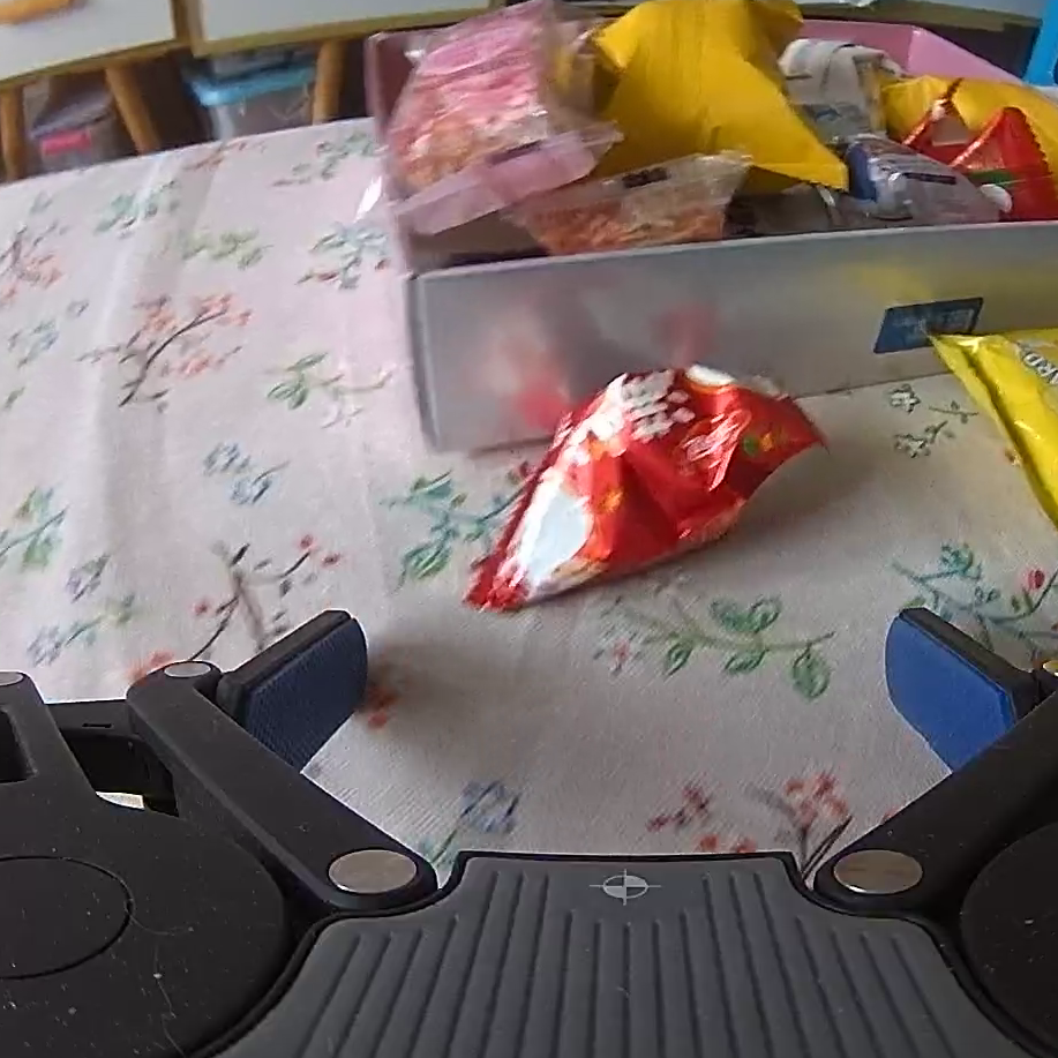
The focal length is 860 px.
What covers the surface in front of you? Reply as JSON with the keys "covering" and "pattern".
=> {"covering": "tablecloth", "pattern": "floral"}
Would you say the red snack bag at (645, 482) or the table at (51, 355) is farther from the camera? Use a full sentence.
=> In terms of distance to the camera, between the red snack bag at (645, 482) and the table at (51, 355) the larger belongs to the table.
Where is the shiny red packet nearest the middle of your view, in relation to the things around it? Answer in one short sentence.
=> It is lying on the cloth in front of the open box of snacks.
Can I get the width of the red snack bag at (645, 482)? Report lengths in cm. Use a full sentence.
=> Edge to edge, the red snack bag at (645, 482) spans 3.3 centimeters.
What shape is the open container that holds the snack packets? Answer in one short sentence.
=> It is rectangular.
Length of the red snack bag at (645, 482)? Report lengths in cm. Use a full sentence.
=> Lengthwise, the red snack bag at (645, 482) comes in at around 6.9 centimeters.
